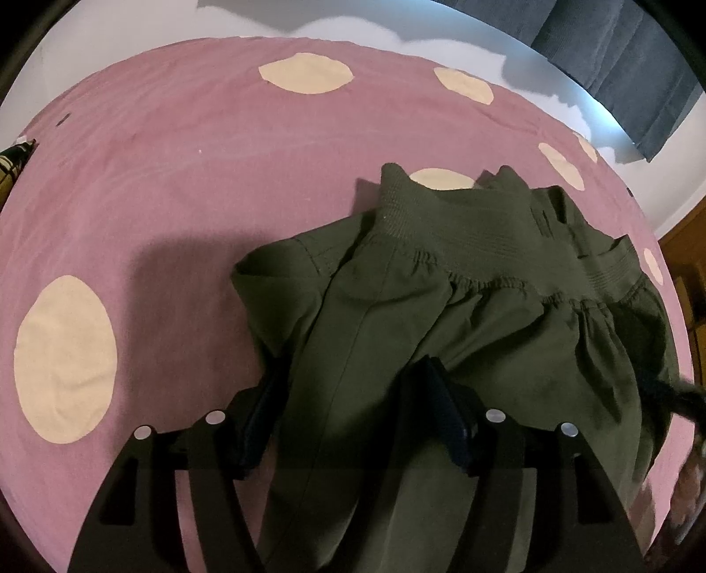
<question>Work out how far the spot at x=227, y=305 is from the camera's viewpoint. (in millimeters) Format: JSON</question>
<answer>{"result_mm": 116}</answer>
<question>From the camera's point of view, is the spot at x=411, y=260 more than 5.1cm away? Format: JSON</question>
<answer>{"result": true}</answer>
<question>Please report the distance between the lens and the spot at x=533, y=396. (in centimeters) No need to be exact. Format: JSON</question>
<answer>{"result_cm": 12}</answer>
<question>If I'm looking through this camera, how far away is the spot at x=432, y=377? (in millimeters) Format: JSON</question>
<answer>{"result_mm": 99}</answer>
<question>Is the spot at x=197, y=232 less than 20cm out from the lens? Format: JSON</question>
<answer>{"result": true}</answer>
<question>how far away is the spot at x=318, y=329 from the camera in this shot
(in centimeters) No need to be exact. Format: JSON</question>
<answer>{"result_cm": 11}</answer>
